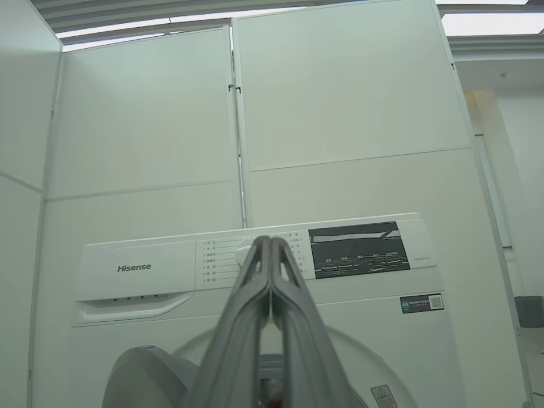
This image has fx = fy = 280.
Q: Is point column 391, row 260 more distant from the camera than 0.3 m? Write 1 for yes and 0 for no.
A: 1
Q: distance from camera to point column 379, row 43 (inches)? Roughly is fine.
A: Roughly 41 in from the viewpoint.
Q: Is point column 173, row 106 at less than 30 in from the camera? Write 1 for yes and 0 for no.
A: 0
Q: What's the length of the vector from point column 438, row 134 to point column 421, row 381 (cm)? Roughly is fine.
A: Somewhere around 85 cm.
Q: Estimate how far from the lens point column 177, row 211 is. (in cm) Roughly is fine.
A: That's 94 cm.
